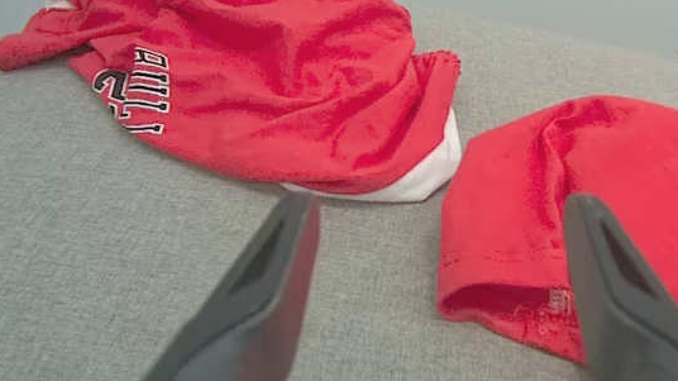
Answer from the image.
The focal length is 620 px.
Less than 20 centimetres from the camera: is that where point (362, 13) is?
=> No
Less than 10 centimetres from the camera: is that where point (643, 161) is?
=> No
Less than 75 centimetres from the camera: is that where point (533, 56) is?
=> Yes
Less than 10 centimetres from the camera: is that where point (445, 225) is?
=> No
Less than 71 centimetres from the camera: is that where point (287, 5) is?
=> Yes
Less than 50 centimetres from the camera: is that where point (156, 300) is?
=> Yes
